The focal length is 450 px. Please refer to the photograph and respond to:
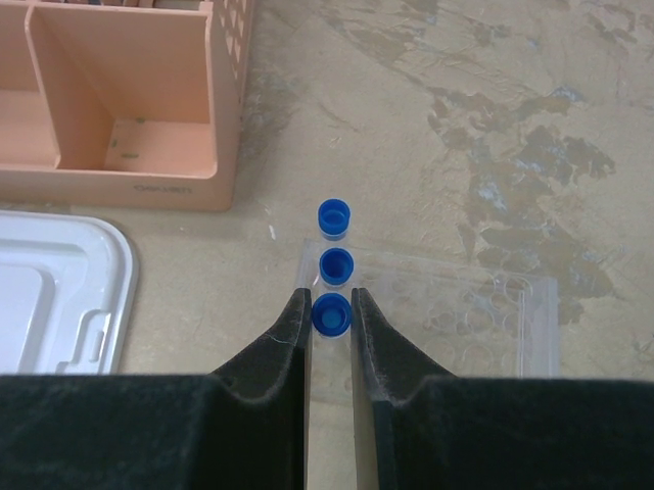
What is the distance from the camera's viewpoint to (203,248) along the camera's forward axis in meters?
0.261

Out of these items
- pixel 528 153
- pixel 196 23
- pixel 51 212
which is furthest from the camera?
pixel 528 153

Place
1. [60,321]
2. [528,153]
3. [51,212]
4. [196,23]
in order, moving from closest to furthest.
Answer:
[196,23]
[60,321]
[51,212]
[528,153]

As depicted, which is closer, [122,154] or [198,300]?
[198,300]

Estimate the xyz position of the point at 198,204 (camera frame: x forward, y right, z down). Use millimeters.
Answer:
(260, -74, -23)

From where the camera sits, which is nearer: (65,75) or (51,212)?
(65,75)

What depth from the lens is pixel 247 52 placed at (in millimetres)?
305

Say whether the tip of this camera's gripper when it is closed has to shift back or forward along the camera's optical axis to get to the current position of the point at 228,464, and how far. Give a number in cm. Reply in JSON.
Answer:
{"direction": "back", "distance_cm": 10.6}

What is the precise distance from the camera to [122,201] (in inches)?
10.14

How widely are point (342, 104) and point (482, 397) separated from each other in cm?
28.5

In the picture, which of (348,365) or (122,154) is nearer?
(348,365)

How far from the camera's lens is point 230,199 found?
0.858ft

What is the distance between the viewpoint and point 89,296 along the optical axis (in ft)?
0.772

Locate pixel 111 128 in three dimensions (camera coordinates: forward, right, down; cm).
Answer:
(28.3, -13.6, -7.4)

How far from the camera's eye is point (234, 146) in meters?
0.271

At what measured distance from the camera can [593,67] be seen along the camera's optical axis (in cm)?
31.5

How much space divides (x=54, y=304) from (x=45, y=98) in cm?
10.4

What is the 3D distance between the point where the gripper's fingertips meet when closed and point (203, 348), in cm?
12.1

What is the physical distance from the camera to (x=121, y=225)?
26.4 centimetres

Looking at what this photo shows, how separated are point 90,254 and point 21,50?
0.111 m

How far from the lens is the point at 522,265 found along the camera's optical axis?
262 mm

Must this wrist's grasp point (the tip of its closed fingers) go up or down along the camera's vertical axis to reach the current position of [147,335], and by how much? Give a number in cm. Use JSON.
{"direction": "down", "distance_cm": 3.2}

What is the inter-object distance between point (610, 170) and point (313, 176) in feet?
0.640

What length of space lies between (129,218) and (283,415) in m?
0.239

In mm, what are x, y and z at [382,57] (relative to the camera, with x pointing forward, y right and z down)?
(313, 39, -132)

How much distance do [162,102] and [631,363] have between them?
0.312 metres

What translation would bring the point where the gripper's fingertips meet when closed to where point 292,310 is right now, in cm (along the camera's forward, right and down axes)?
(-2.9, -1.1, 0.0)
